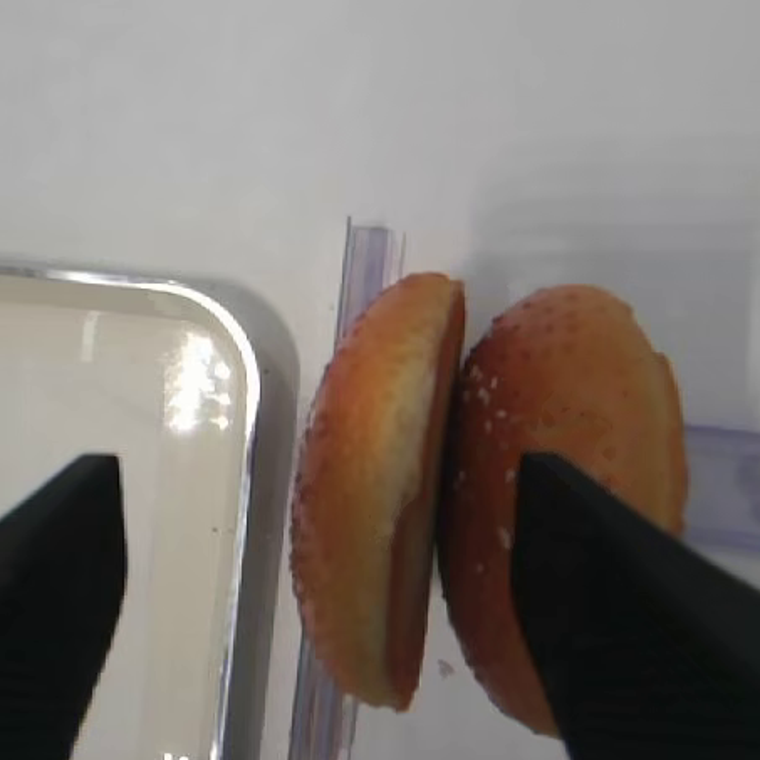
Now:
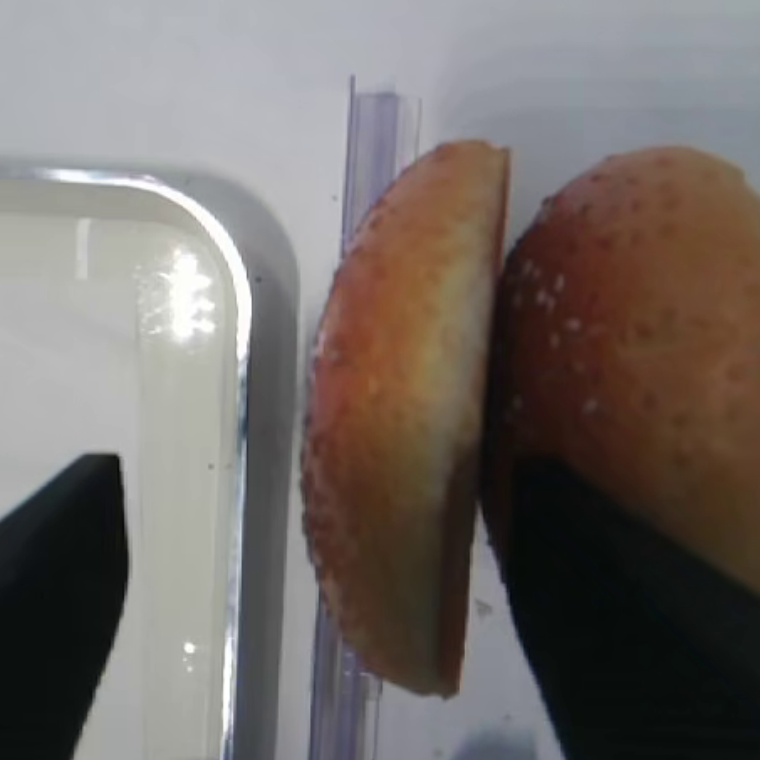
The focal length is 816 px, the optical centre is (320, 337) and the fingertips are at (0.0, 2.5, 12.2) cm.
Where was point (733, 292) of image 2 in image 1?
[610, 394]
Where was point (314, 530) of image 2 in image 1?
[298, 564]
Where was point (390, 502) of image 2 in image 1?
[354, 536]
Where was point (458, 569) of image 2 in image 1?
[406, 593]
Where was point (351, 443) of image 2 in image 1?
[328, 492]
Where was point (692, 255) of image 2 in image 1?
[584, 366]
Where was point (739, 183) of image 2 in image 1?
[626, 315]
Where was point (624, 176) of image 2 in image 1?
[544, 306]
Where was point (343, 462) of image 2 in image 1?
[321, 506]
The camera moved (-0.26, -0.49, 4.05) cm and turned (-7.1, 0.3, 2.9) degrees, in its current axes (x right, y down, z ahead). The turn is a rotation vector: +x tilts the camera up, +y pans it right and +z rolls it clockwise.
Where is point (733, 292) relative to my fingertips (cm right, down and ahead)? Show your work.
Same point in image 1: (610, 394)
Lens distortion: small
Without the rotation = (610, 394) rotated by (7.1, -0.3, -2.9) degrees = (605, 278)
Parallax in x = 605 - 733 = -128 px
Pixels from centre = 605 - 320 = 285 px
Depth = (focal length × move right - pixels from centre × move ahead) / parallax = (816 × (-0.26) - 285 × 4.05) / (-128) = (-212.16 - 1154.25) / (-128) = -1366.41 / (-128) = 10.7 cm
Right of the camera = (x - centre x) × depth / focal length = (733 - 320) × 10.7 / 816 = 5.4 cm
Down from the camera = (y - centre y) × depth / focal length = (292 - 337) × 10.7 / 816 = -0.6 cm
From the fingertips = (right, down, depth) - fingertips = (5.4, -0.6, 10.7) - (0.0, 2.5, 12.2) = (5.4, -3.1, -1.5) cm
Between the fingers? no
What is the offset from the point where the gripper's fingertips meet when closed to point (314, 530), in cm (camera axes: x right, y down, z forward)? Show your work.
Same point in image 1: (298, 564)
Lens distortion: small
Without the rotation = (298, 564) rotated by (7.1, -0.3, -2.9) degrees = (303, 459)
Parallax in y = 459 - 530 = -71 px
Pixels from centre = 459 - 337 = 122 px
Depth = (focal length × move down - pixels from centre × move ahead) / parallax = (816 × (-0.49) - 122 × 4.05) / (-71) = (-399.84 - 494.1) / (-71) = -893.94 / (-71) = 12.6 cm
Right of the camera = (x - centre x) × depth / focal length = (314 - 320) × 12.6 / 816 = -0.1 cm
Down from the camera = (y - centre y) × depth / focal length = (530 - 337) × 12.6 / 816 = 3.0 cm
From the fingertips = (right, down, depth) - fingertips = (-0.1, 3.0, 12.6) - (0.0, 2.5, 12.2) = (-0.1, 0.5, 0.4) cm
Between the fingers? yes
